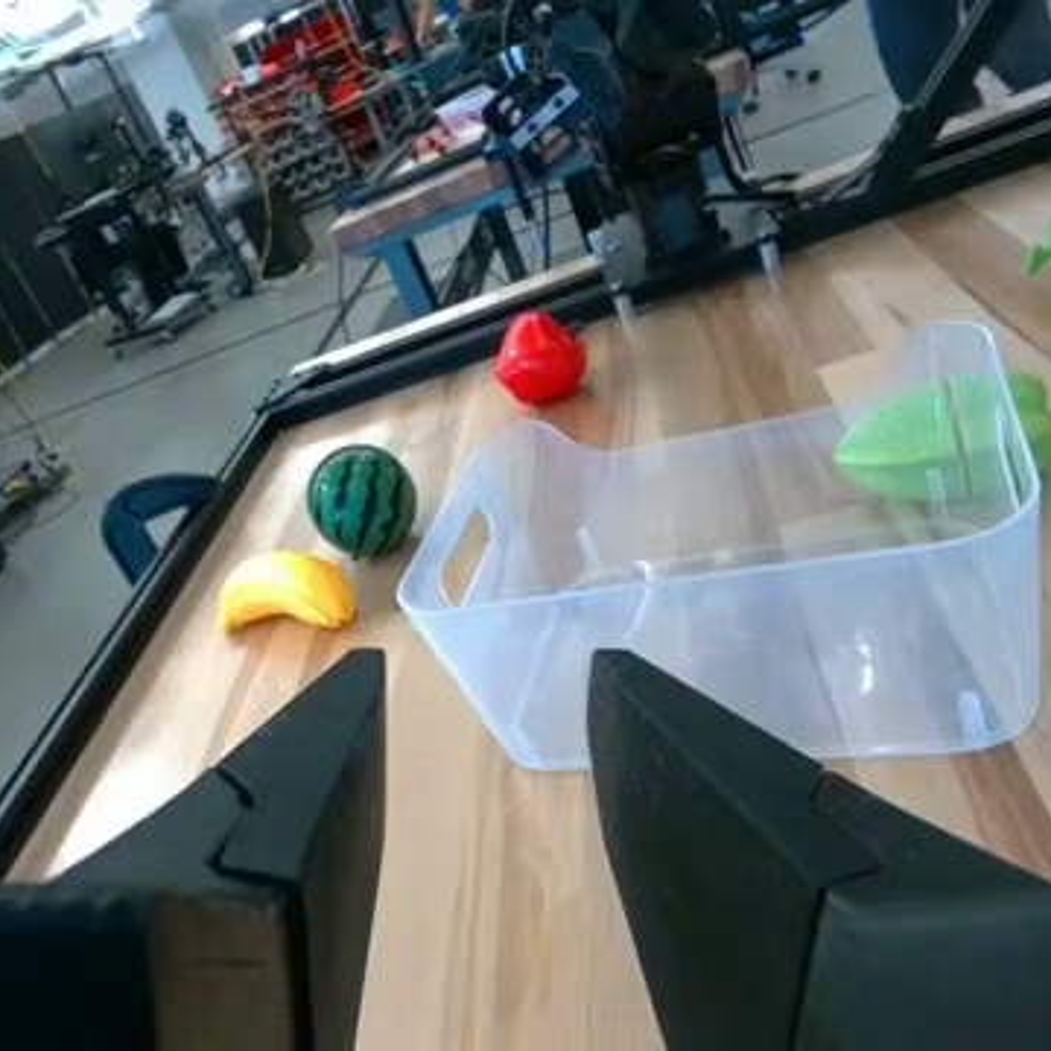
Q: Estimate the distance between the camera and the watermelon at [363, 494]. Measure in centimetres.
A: 52.0
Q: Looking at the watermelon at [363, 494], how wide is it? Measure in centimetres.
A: 6.2
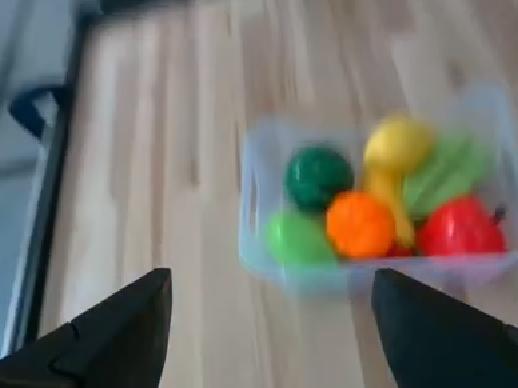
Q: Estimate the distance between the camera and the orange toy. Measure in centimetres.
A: 32.3
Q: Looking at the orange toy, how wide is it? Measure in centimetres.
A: 5.0
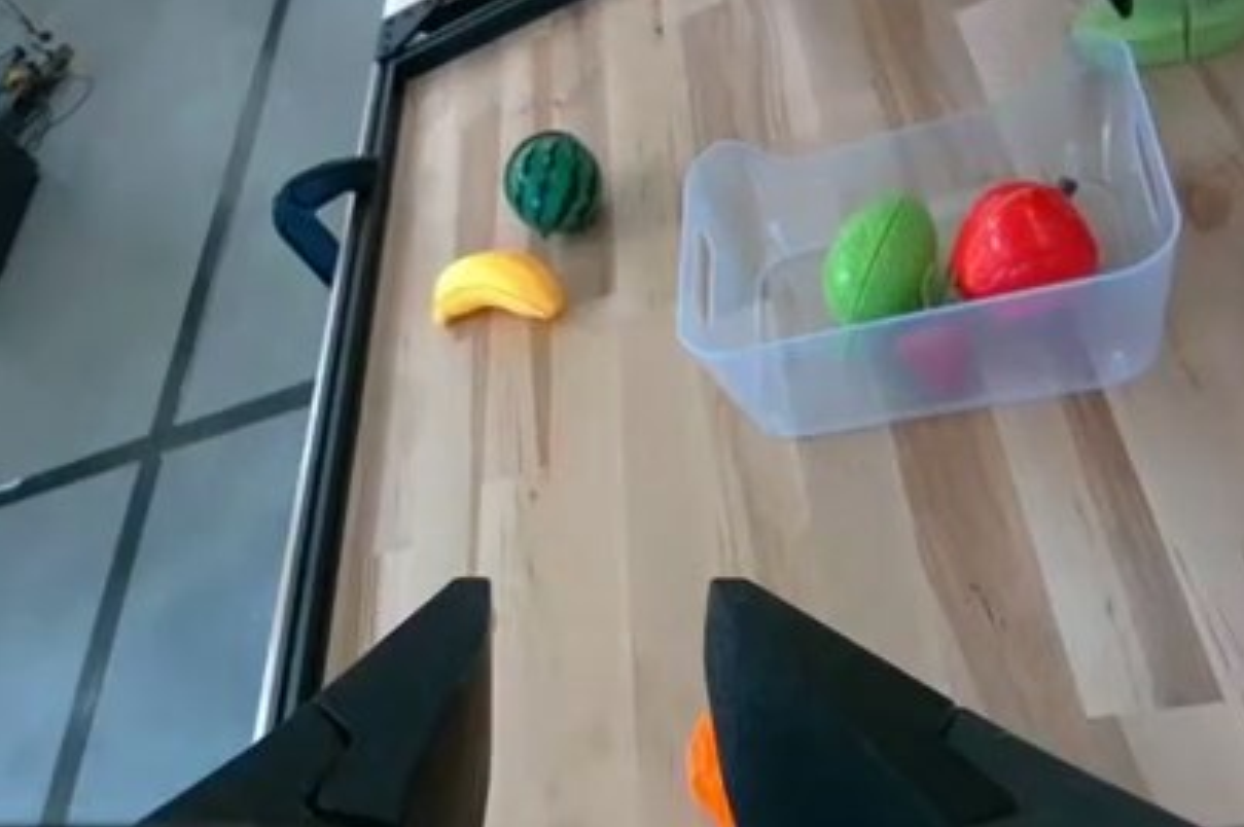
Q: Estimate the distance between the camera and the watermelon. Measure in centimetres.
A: 60.9
